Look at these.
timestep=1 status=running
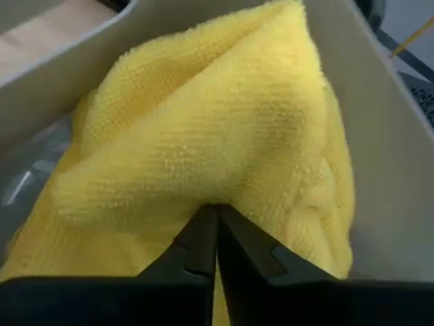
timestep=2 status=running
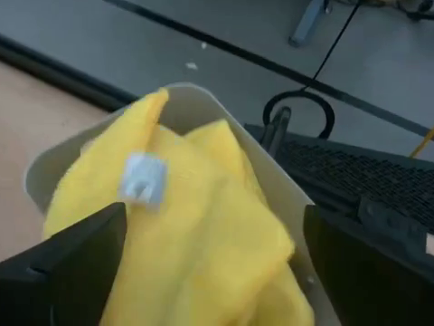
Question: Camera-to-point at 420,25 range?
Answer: Estimated at 216.9 cm.

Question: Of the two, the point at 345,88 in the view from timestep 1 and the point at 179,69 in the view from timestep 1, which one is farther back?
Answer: I'd go with the point at 345,88 in the view from timestep 1.

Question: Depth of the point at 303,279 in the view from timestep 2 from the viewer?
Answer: 22.4 cm from the camera.

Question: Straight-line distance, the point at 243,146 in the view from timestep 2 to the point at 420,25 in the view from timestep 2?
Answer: Close to 258.8 cm.

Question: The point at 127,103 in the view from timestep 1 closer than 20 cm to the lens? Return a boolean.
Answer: True

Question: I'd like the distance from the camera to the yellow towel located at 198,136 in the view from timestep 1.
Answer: Its depth is about 8.5 cm.

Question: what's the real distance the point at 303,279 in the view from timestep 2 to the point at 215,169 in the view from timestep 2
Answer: That's roughly 12.8 cm.

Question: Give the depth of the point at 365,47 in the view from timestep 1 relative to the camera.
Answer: The camera is 10.5 cm from the point at 365,47 in the view from timestep 1.

